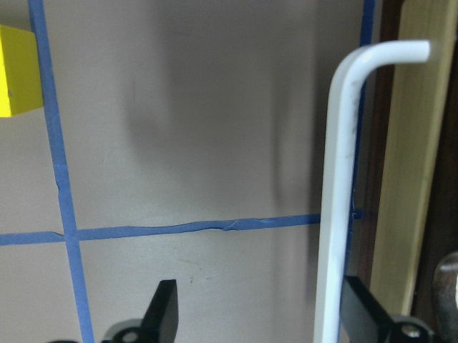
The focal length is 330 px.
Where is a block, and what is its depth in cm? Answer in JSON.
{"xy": [21, 96], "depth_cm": 20.8}
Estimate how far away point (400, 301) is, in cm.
13.4
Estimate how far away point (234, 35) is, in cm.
24.7
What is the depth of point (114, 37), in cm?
23.5
